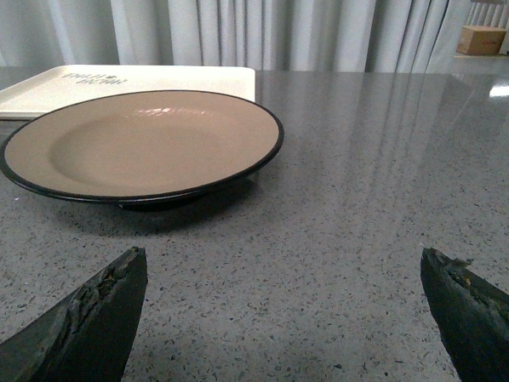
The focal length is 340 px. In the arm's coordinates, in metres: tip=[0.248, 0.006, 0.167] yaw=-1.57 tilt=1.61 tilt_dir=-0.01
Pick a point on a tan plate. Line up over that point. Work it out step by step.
Tan plate: at (143, 147)
Going straight down, the gripper lands: below the picture
Gap right in the picture ≈ -0.109 m
Gap up in the picture ≈ 0.220 m
Picture right, in the arm's axes = (cos(yaw), sin(yaw)) = (cos(-1.57), sin(-1.57)) = (0.001, -1.000)
Picture up, in the arm's axes = (-sin(yaw), cos(yaw)) = (1.000, 0.001)
Move = gap right · picture right + gap up · picture up = -0.109 · (0.001, -1.000) + 0.220 · (1.000, 0.001) = (0.220, 0.109) m
New position = tip + move = (0.248, 0.006) + (0.220, 0.109) = (0.468, 0.115) m
Distance to move = √(0.220² + 0.109²) = 0.246 m
Lined up before the move (within 0.02 m)? 0.246 ≥ 0.02, so no
